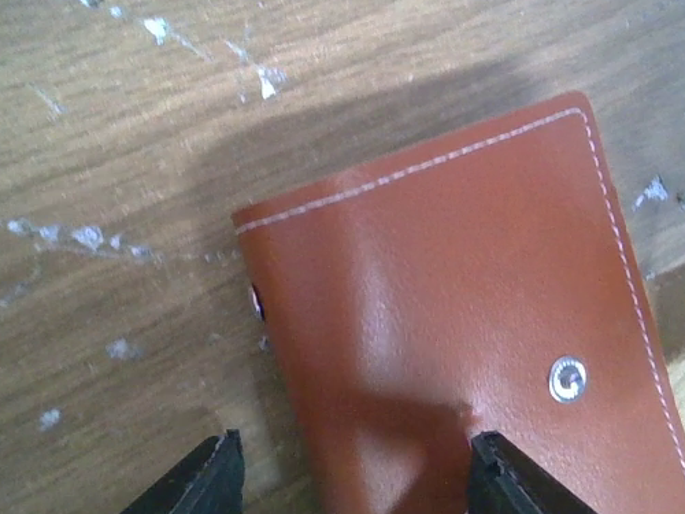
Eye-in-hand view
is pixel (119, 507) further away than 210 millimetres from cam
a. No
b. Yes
a. No
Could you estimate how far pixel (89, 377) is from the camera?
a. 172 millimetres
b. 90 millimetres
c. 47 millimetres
b. 90 millimetres
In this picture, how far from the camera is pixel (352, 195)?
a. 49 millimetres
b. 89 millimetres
b. 89 millimetres
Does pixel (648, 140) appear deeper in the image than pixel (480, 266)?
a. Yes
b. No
a. Yes
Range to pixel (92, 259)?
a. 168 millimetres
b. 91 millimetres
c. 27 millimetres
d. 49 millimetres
b. 91 millimetres
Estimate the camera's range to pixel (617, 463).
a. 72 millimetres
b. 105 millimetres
b. 105 millimetres
